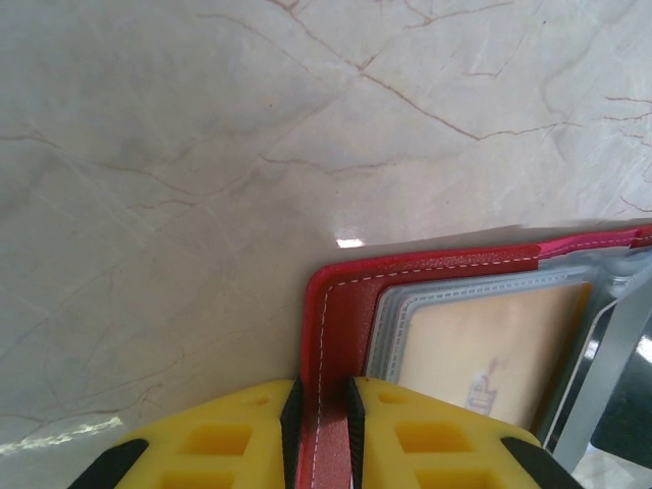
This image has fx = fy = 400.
The image puts the surface at column 323, row 402 at a depth of 9 centimeters.
Looking through the camera, the surface at column 277, row 78 is about 6 centimeters away.
The surface at column 439, row 268 has a depth from the camera of 9 centimeters.
The vector from the surface at column 439, row 268 to the surface at column 123, row 404 has a length of 7 centimeters.
The distance between the camera and the surface at column 224, row 426 comes out to 7 centimeters.
Depth-wise, the surface at column 621, row 224 exceeds the surface at column 123, row 404 by 4 centimeters.
The camera depth at the surface at column 191, row 447 is 6 centimeters.
The Euclidean distance from the surface at column 224, row 426 to the surface at column 621, row 224 measures 12 centimeters.
